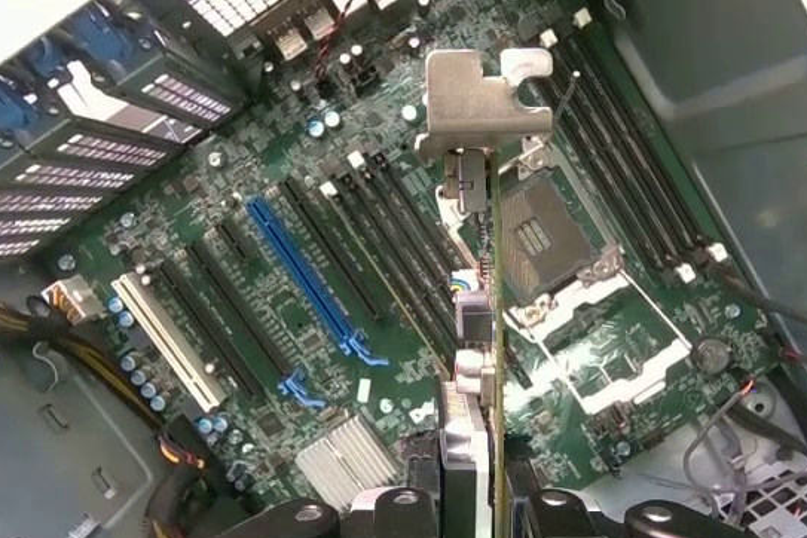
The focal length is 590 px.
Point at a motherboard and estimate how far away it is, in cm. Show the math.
Location: (275, 274)
Edges: (202, 433), (648, 112)
Size in the image = √((648 − 202)² + (433 − 112)²) = 550 px
Real size ≈ 30.4 cm
Distance = focal length × real size ÷ size in the image = 590 × 30.4 ÷ 550 = 32.6 cm
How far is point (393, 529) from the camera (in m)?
0.095
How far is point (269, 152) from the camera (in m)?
0.314
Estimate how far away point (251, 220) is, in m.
0.317
